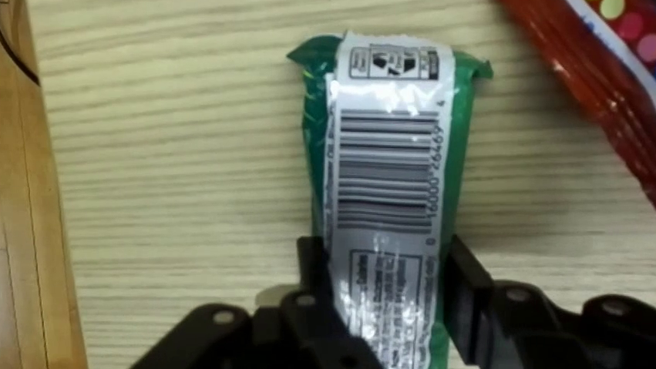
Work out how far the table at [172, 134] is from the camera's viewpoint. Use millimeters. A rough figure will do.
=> about 178 millimetres
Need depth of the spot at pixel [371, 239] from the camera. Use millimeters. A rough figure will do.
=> about 153 millimetres
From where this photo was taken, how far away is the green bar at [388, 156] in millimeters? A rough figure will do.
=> about 147 millimetres
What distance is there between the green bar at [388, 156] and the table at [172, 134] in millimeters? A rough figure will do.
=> about 73 millimetres
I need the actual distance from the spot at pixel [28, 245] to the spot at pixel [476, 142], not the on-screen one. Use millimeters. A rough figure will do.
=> about 1046 millimetres
